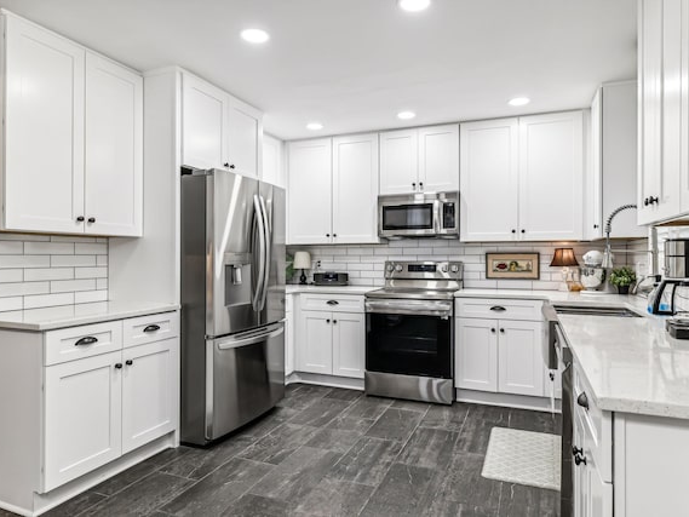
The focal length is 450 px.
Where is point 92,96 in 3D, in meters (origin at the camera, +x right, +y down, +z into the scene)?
(-1.50, -0.96, 2.72)

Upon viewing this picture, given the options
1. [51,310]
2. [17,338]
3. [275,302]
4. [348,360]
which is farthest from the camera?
[348,360]

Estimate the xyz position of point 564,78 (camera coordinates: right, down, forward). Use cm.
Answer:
(149, -122, 306)

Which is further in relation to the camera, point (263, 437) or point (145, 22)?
point (263, 437)

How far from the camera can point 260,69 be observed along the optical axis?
2.96 metres

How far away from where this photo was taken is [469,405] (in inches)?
148

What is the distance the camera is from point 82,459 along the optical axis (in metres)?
2.32

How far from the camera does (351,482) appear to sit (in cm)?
245

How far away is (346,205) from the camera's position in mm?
4445

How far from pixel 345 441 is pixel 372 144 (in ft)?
8.79

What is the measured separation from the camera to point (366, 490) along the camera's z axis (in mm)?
2360

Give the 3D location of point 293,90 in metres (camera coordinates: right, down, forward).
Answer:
(-0.37, -1.22, 3.31)

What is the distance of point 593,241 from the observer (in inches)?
151

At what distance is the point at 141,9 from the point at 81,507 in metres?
2.46

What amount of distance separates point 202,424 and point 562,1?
3.07 m

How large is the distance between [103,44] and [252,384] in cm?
233

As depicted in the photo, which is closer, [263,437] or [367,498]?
[367,498]

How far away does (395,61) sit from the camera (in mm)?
2817

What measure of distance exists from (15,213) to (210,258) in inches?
40.0

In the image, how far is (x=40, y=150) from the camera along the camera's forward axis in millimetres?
2438

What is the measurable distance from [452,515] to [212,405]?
1.57m

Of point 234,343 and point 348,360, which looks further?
point 348,360

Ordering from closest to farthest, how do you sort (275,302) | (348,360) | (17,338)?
(17,338)
(275,302)
(348,360)
